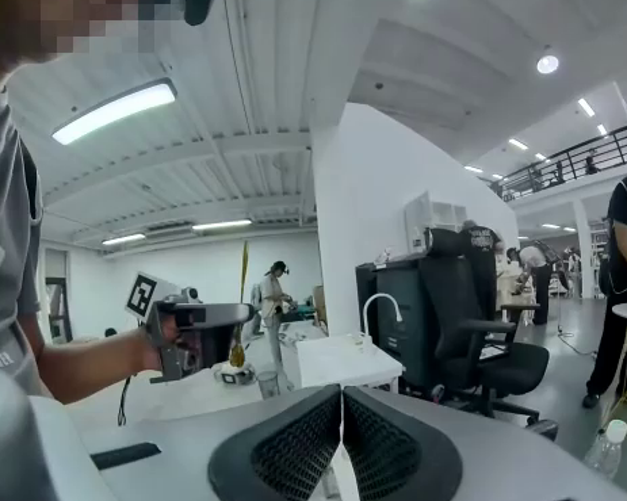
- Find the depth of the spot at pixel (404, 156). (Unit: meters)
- 2.728 m
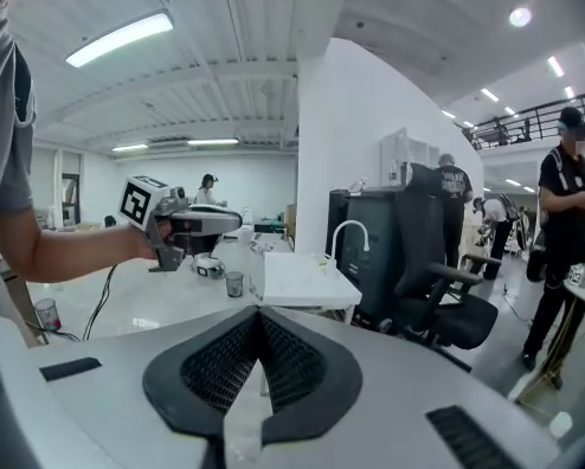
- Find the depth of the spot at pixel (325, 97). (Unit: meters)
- 1.350 m
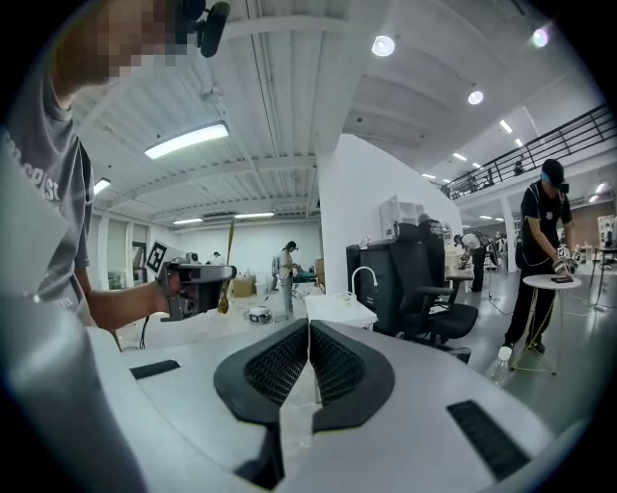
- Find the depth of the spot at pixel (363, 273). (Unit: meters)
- 1.623 m
